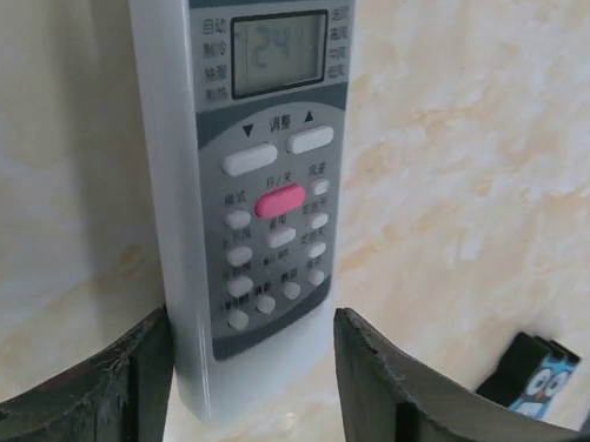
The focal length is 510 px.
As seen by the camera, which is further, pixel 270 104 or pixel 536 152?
pixel 536 152

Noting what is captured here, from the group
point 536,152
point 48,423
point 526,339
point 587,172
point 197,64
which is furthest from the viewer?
point 526,339

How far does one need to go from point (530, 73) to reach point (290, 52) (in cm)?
11.9

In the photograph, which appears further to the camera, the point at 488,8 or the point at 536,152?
the point at 536,152

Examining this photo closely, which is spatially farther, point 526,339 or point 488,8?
point 526,339

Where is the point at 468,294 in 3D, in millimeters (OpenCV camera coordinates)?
(78, 33, 233)

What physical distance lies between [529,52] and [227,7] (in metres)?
0.132

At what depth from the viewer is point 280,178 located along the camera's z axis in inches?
4.72

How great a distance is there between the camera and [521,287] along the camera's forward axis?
25.6cm

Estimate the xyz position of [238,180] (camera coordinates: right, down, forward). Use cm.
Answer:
(-1.3, -0.9, 11.1)

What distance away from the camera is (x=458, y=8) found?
0.522 ft

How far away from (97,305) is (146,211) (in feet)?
0.098

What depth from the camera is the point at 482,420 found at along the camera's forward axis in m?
0.072

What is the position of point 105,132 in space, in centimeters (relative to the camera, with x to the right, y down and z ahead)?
(-4.5, -2.1, 11.8)

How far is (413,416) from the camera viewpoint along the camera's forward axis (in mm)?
74

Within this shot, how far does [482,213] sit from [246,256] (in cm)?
12.6

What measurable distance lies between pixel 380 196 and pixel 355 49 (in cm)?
5.1

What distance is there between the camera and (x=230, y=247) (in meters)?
0.117

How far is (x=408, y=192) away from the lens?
0.182 m

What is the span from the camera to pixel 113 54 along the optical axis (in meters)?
0.112

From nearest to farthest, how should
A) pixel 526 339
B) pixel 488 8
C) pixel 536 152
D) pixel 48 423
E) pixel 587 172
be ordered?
1. pixel 48 423
2. pixel 488 8
3. pixel 536 152
4. pixel 587 172
5. pixel 526 339

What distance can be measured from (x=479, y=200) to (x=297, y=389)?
104 mm

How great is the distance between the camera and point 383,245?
18.7 cm
